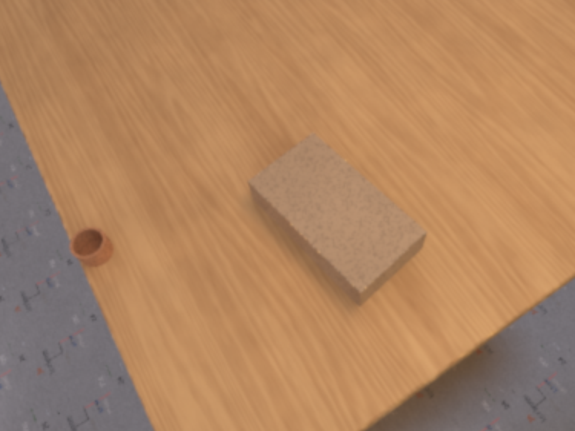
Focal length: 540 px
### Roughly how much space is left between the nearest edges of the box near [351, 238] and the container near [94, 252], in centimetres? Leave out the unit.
14.1

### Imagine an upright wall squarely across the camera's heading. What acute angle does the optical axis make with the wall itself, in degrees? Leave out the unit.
28

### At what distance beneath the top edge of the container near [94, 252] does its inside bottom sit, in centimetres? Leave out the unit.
2.0

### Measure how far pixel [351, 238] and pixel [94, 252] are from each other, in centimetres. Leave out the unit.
25.0

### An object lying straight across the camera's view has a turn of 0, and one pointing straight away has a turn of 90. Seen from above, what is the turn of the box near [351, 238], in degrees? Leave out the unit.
49

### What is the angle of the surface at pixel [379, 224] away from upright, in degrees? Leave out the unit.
90

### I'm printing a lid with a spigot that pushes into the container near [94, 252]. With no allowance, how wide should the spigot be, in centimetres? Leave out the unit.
2.7

